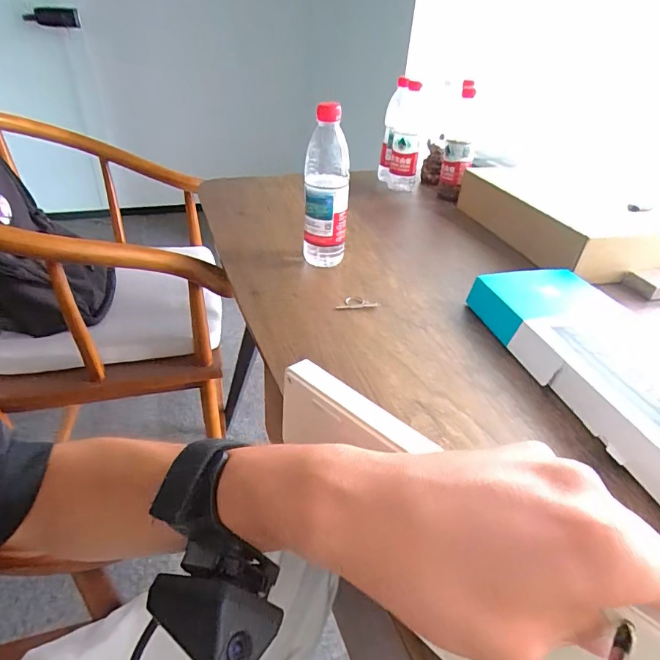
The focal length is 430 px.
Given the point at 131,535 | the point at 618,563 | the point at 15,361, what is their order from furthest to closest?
1. the point at 15,361
2. the point at 131,535
3. the point at 618,563

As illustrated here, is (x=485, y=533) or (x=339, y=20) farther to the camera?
(x=339, y=20)

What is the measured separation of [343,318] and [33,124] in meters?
0.998

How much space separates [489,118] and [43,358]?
4.098 ft

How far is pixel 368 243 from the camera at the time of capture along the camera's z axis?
77.8 centimetres

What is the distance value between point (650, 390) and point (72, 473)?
0.501m

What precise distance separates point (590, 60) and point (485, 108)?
0.278 m

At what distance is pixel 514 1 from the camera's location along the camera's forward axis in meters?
0.958

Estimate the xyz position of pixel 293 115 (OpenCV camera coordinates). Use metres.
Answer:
(-0.067, -0.385, 0.778)

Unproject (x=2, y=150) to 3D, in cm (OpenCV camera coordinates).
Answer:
(-79.2, -43.4, 104.5)

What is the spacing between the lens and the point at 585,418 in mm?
426

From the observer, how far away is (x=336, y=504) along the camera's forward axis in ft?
0.515

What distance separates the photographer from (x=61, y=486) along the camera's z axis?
0.248m

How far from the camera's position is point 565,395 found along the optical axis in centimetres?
44.9

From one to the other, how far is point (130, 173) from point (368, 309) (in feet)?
7.388

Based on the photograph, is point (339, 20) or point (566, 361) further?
point (339, 20)

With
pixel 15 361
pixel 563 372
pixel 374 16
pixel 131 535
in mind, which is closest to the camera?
pixel 131 535

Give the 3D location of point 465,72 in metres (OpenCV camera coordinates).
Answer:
(0.330, -0.630, 1.055)

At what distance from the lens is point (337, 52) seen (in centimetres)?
59.9

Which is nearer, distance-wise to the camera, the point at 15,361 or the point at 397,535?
the point at 397,535

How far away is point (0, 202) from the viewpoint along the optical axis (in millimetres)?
893

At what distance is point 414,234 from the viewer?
883 mm

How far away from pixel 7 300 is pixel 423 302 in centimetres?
81.2
